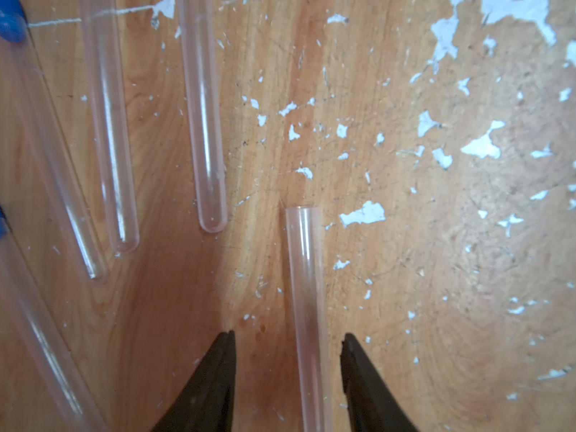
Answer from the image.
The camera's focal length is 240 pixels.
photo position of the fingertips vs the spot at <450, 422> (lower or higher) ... higher
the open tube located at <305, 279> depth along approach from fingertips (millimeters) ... 30
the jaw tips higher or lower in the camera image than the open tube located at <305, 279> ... lower
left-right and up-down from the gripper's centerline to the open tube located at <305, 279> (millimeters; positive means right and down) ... [7, -5]
